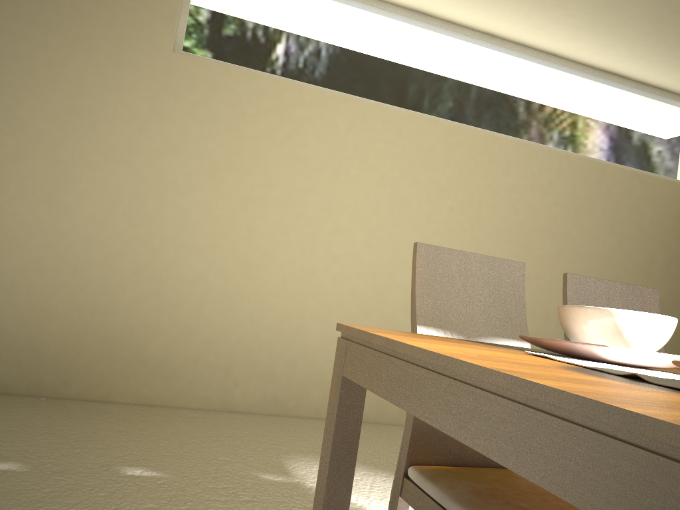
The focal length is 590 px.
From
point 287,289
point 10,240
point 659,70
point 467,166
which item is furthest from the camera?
point 659,70

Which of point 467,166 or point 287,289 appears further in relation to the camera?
point 467,166

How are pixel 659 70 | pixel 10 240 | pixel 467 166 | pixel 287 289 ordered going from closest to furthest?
pixel 10 240 → pixel 287 289 → pixel 467 166 → pixel 659 70

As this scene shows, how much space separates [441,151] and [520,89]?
95cm

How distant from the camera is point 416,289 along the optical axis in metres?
1.52

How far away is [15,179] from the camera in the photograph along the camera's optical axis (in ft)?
11.2

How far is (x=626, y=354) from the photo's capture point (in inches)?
43.1

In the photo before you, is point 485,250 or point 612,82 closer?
point 485,250

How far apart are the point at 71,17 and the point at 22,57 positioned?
1.23 ft

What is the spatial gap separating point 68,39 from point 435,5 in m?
2.47

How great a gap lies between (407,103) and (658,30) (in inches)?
70.8

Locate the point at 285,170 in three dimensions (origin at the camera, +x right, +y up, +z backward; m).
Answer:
(-0.36, 0.56, -3.92)

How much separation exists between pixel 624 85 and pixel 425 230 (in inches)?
90.4

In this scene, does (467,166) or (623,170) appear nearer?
(467,166)

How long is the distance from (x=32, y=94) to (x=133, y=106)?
564mm

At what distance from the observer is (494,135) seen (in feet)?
14.5

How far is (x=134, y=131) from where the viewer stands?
3631mm

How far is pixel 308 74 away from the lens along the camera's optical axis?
13.5 feet

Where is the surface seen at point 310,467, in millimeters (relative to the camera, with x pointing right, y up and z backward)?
(-144, -1033, -2867)

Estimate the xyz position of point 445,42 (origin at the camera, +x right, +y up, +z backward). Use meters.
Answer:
(0.80, 1.61, -4.44)

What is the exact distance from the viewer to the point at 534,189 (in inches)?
178

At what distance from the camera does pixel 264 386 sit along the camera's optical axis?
12.6ft

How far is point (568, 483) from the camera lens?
56 cm
